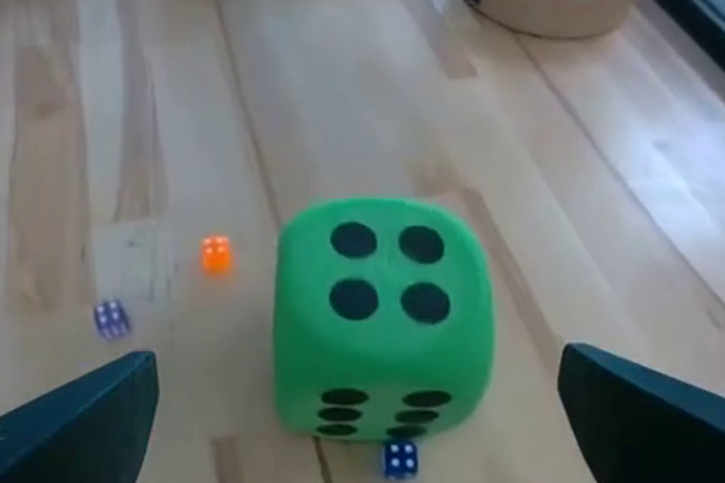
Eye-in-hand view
The range from the camera to the orange die located at [216, 259] is 0.284 m.
Looking through the camera, the bright green die located at [384, 297] is about 0.195 m away.
From the image, the width of the bright green die located at [384, 297] is estimated at 0.076 m.
